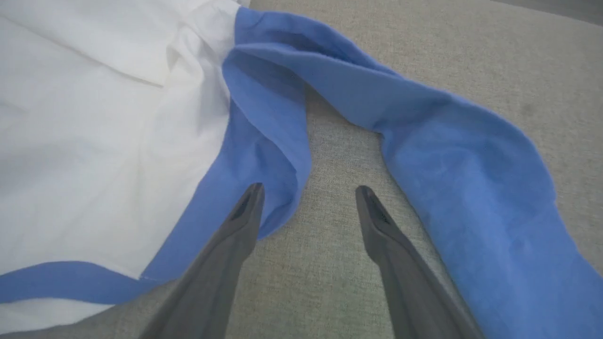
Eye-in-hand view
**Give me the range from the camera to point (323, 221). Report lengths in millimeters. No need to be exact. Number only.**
130

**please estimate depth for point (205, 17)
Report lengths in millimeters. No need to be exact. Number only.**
128

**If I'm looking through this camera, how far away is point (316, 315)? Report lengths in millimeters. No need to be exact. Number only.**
116

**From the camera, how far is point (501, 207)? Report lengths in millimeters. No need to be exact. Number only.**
127

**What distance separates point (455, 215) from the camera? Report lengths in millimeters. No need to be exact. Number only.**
123

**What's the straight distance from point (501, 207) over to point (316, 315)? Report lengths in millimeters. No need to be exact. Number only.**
117

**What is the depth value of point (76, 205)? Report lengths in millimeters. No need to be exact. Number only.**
128

